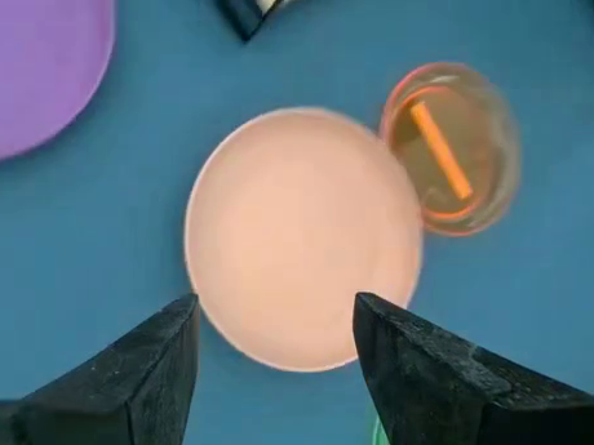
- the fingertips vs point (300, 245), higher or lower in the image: lower
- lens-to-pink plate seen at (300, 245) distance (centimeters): 33.5
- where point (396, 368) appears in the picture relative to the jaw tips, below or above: below
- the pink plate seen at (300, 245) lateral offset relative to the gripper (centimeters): right: 3.3
